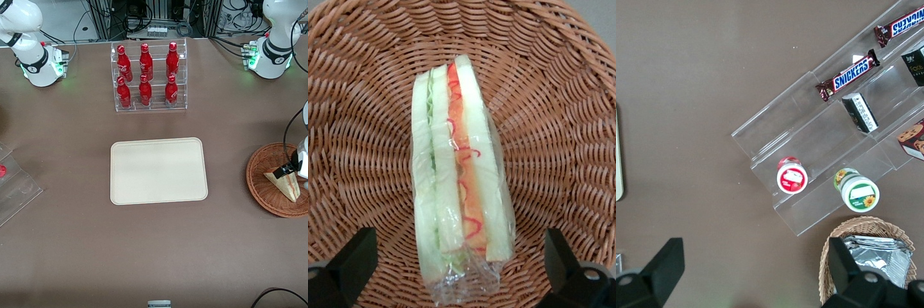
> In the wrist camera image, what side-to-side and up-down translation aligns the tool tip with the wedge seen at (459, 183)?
2 millimeters left and 30 millimeters up, then it's aligned.
